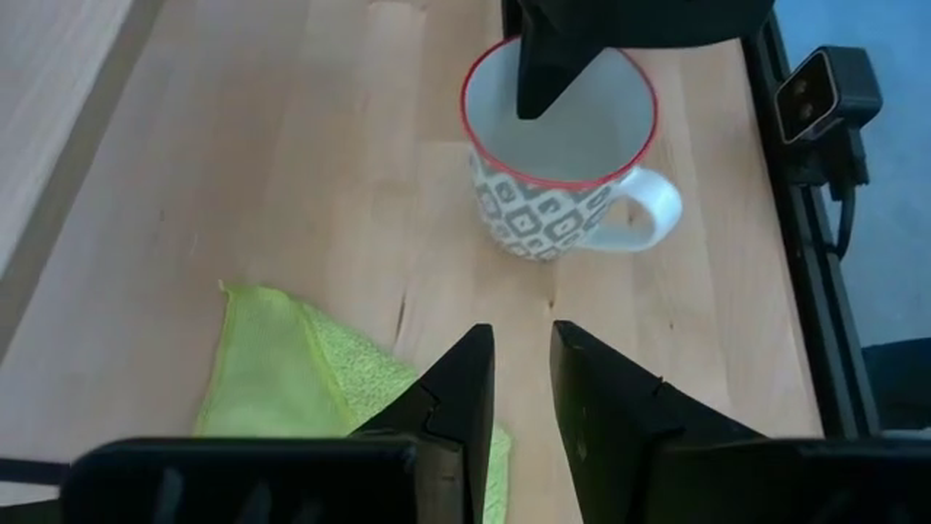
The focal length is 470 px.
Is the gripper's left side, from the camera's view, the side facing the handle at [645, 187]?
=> no
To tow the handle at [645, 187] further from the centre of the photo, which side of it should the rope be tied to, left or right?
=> right
